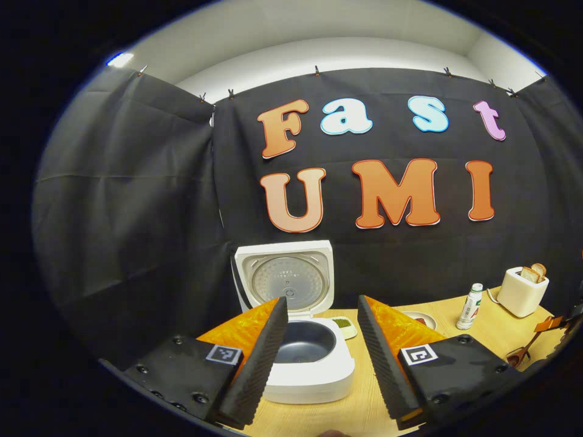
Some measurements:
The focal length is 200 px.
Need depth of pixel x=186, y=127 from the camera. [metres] 0.838 metres
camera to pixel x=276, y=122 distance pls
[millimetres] 889 millimetres
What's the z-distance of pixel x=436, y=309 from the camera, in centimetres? 51.7 centimetres
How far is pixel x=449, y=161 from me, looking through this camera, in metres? 0.552 metres
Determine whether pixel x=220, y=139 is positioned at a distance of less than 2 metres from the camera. yes
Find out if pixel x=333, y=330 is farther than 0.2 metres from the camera yes
